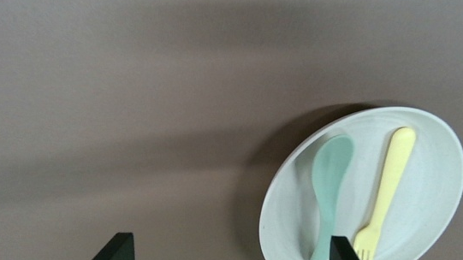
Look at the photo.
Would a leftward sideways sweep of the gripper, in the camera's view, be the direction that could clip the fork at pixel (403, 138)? No
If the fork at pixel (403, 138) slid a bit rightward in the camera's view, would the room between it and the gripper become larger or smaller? Larger
